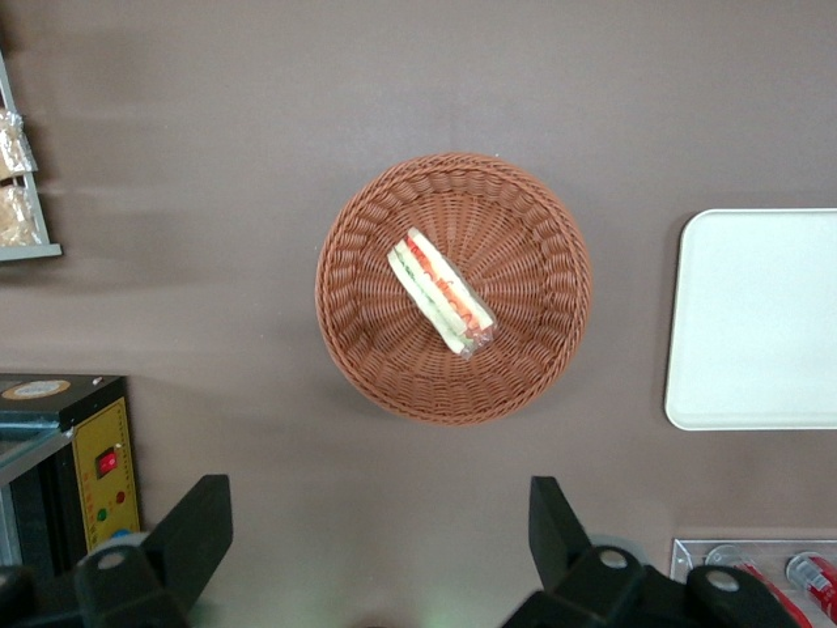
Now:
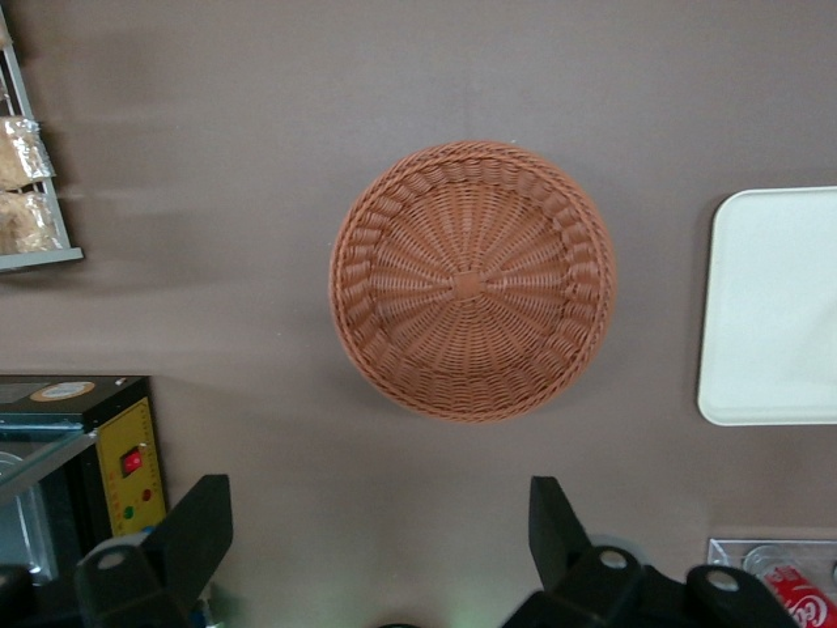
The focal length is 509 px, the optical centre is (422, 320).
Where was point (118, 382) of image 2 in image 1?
[95, 381]
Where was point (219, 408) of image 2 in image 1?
[198, 410]
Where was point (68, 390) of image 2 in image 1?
[42, 389]
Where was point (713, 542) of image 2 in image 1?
[677, 542]
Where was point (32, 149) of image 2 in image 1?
[14, 143]
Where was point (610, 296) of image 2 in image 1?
[586, 304]
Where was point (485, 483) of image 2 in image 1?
[462, 485]
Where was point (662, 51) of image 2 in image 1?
[637, 77]
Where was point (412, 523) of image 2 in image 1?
[390, 526]
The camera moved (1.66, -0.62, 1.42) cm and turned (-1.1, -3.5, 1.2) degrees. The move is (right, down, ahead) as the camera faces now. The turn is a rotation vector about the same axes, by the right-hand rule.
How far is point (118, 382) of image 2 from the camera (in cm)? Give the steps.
Match in image 1: (95, 381)
Lens distortion: small
Without the rotation = (95, 381) rotated by (1.1, 3.5, -1.2) degrees = (139, 375)
Shift in x = 139 - 118 = 21 px
Pixels from centre = 139 - 422 = -283 px
Depth = (focal length × move right - pixels from centre × move ahead) / shift = (509 × 1.66 - (-283) × 1.42) / 21 = (844.94 - (-401.86)) / 21 = 1246.8 / 21 = 59.4 cm
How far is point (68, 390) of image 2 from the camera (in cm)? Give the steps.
Match in image 1: (42, 389)
Lens distortion: small
Without the rotation = (42, 389) rotated by (1.1, 3.5, -1.2) degrees = (91, 384)
Shift in x = 91 - 68 = 23 px
Pixels from centre = 91 - 422 = -331 px
Depth = (focal length × move right - pixels from centre × move ahead) / shift = (509 × 1.66 - (-331) × 1.42) / 23 = (844.94 - (-470.02)) / 23 = 1314.96 / 23 = 57.2 cm
